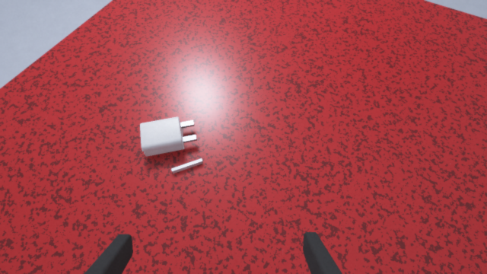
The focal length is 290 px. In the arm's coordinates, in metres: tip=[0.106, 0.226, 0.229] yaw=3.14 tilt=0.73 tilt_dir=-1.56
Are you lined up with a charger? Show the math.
Charger: at (164, 135)
Going straight down, the gripper lands at: (228, 271)
Offset right in the picture ≈ -0.076 m
Offset up in the picture ≈ 0.147 m
Picture right, in the arm's axes = (cos(yaw), sin(yaw)) = (cos(3.14), sin(3.14)) = (-1.000, 0.002)
Picture up, in the arm's axes = (-sin(yaw), cos(yaw)) = (-0.002, -1.000)
Move = offset right × picture right + offset up × picture up = -0.076 × (-1.000, 0.002) + 0.147 × (-0.002, -1.000) = (0.076, -0.147) m
New position = tip + move = (0.106, 0.226) + (0.076, -0.147) = (0.182, 0.079) m
Length of the move = √(0.076² + (-0.147)²) = 0.165 m
Lined up (within 0.02 m)? 0.165 ≥ 0.02, so no
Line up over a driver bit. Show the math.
Driver bit: at (186, 166)
Going straight down, the gripper lands at: (228, 271)
Offset right in the picture ≈ -0.050 m
Offset up in the picture ≈ 0.114 m
Picture right, in the arm's axes = (cos(yaw), sin(yaw)) = (cos(3.14), sin(3.14)) = (-1.000, 0.002)
Picture up, in the arm's axes = (-sin(yaw), cos(yaw)) = (-0.002, -1.000)
Move = offset right × picture right + offset up × picture up = -0.050 × (-1.000, 0.002) + 0.114 × (-0.002, -1.000) = (0.050, -0.114) m
New position = tip + move = (0.106, 0.226) + (0.050, -0.114) = (0.156, 0.112) m
Length of the move = √(0.050² + (-0.114)²) = 0.124 m
Already lined up (within 0.02 m)? 0.124 ≥ 0.02, so no
